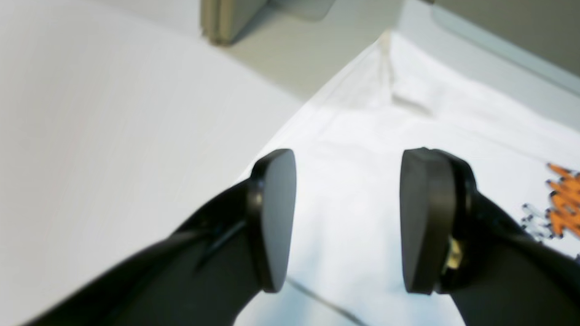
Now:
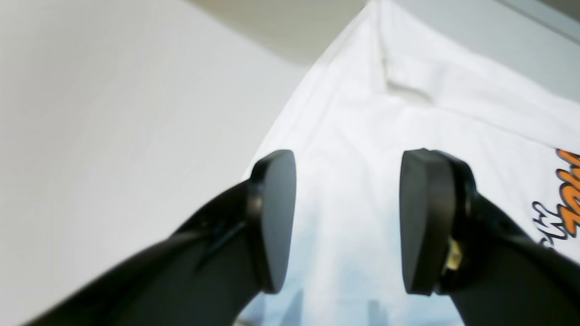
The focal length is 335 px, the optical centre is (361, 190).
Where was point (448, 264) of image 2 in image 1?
on the gripper
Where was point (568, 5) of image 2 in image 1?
[558, 42]
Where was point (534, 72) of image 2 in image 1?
[527, 97]
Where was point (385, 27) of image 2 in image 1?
[391, 52]
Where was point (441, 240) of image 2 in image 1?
on the gripper
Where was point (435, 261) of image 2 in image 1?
on the gripper
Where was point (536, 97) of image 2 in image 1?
[528, 118]
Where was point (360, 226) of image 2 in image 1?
[364, 215]
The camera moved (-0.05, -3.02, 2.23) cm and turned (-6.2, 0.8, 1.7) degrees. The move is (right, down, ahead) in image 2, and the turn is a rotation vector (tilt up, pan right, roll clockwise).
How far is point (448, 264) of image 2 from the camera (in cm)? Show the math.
Same point in image 1: it moves with the camera, so can't triangulate
Depth by eye ≈ 8.8 cm
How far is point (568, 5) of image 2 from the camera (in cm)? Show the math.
Same point in image 1: (558, 42)
Lens distortion: small
Corrected for the turn = (558, 42) rotated by (6.2, -0.8, -1.7) degrees = (558, -8)
Parallax in y = -8 − 5 = -13 px
Pixels from centre = -8 − 190 = -198 px
Depth = (focal length × move down − pixels from centre × move ahead) / parallax = (335 × (-3.02) − (-198) × 2.23) / (-13) = (-1011.7 − (-441.54)) / (-13) = -570.16 / (-13) = 43.9 cm
